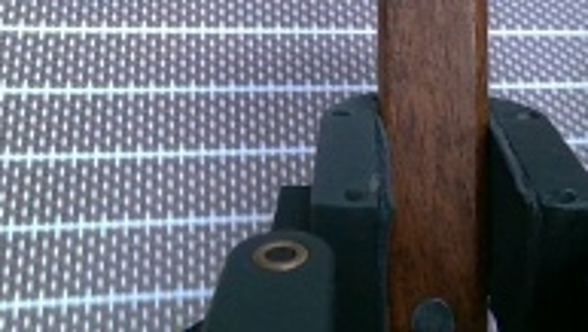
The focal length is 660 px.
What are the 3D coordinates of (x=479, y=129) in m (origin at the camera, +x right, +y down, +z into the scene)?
(0.025, -0.005, 0.086)

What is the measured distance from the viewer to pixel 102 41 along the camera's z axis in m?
0.134

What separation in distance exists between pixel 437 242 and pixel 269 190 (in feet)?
0.159

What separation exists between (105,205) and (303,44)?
1.96 inches

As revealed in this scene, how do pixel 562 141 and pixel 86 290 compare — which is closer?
pixel 562 141

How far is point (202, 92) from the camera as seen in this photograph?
0.436 ft

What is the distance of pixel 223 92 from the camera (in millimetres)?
133

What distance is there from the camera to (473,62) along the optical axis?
0.279ft

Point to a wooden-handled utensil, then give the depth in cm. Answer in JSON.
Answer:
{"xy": [434, 129], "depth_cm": 8.6}

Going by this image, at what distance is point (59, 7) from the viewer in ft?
0.446

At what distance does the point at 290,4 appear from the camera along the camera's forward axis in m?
0.140

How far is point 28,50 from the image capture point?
0.133m

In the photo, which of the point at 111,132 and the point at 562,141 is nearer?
the point at 562,141

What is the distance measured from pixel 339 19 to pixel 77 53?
53 mm

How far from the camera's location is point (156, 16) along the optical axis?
5.38 inches

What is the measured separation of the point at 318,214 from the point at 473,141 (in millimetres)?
25

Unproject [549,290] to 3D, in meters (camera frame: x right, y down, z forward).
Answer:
(0.029, 0.014, 0.074)
